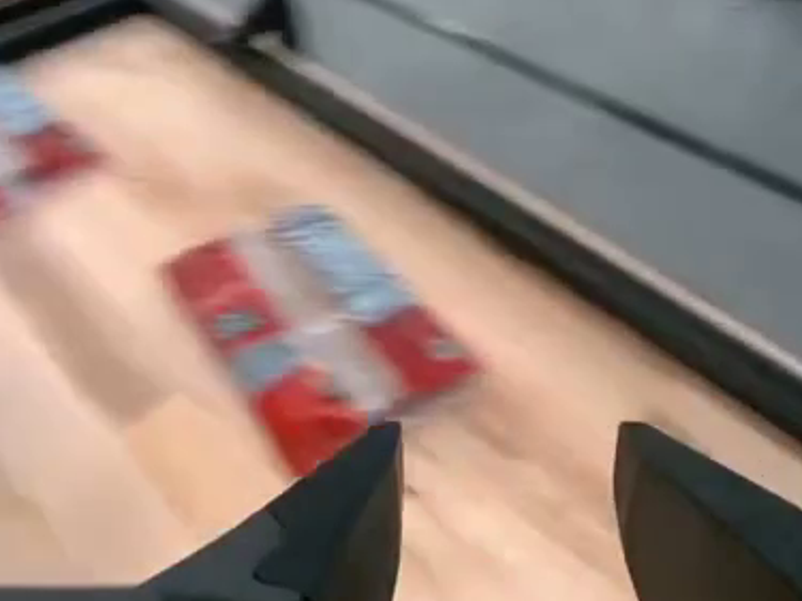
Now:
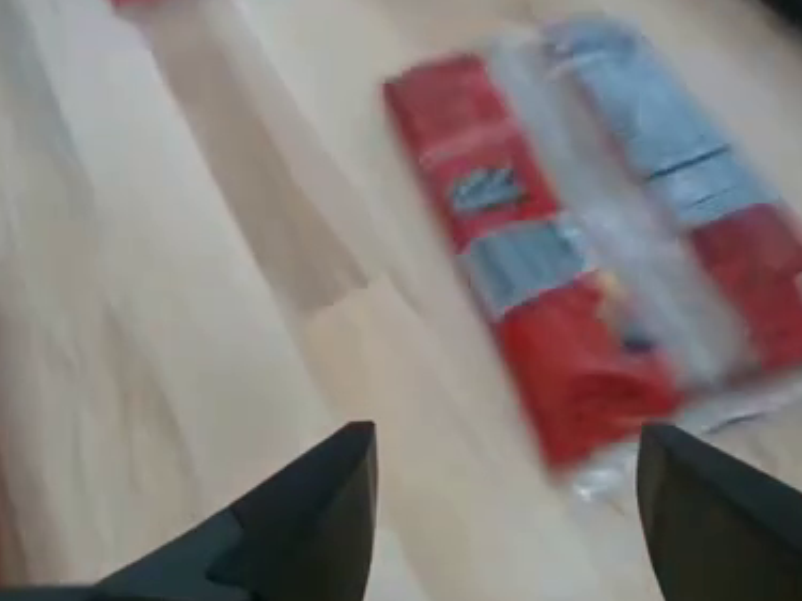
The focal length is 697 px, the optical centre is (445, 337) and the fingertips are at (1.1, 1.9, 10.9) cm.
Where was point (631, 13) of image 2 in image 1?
[326, 200]
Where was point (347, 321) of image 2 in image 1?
[156, 424]
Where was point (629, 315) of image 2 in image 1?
[331, 382]
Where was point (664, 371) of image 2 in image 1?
[353, 411]
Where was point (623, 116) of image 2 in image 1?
[323, 264]
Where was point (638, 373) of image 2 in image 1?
[338, 414]
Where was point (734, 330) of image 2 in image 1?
[395, 380]
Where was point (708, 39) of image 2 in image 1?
[377, 208]
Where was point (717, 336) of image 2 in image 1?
[384, 385]
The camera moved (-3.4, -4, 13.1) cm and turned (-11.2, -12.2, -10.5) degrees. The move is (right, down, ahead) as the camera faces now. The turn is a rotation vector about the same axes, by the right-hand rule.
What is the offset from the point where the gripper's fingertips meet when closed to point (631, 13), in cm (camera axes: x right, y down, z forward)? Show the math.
In image 1: (326, 200)
Lens distortion: small
Without the rotation = (326, 200) rotated by (11.2, 12.2, 10.5) degrees = (514, 46)
Parallax in x = 514 - 631 = -117 px
Pixels from centre = 514 - 445 = 69 px
Depth = (focal length * move right - pixels from centre * move ahead) / parallax = (697 * (-3.4) - 69 * 13.1) / (-117) = (-2369.8 - 903.9) / (-117) = -3273.7 / (-117) = 28.0 cm
Right of the camera = (x - centre x) * depth / focal length = (631 - 445) * 28.0 / 697 = 7.5 cm
Down from the camera = (y - centre y) * depth / focal length = (13 - 337) * 28.0 / 697 = -13.0 cm
Offset = (right, down, depth) - fingertips = (7.5, -13.0, 28.0) - (1.1, 1.9, 10.9) = (6.4, -14.9, 17.1) cm
Would closing now pinch that exact spot? no
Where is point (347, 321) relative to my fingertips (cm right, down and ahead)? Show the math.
In image 1: (156, 424)
Lens distortion: small
Without the rotation = (156, 424) rotated by (11.2, 12.2, 10.5) degrees = (319, 249)
Parallax in y = 249 - 321 = -72 px
Pixels from centre = 249 - 337 = -88 px
Depth = (focal length * move down - pixels from centre * move ahead) / parallax = (697 * (-4) - (-88) * 13.1) / (-72) = (-2788 - (-1152.8)) / (-72) = -1635.2 / (-72) = 22.7 cm
Right of the camera = (x - centre x) * depth / focal length = (347 - 445) * 22.7 / 697 = -3.2 cm
Down from the camera = (y - centre y) * depth / focal length = (321 - 337) * 22.7 / 697 = -0.5 cm
Offset = (right, down, depth) - fingertips = (-3.2, -0.5, 22.7) - (1.1, 1.9, 10.9) = (-4.3, -2.4, 11.8) cm
Would closing now pinch that exact spot? no
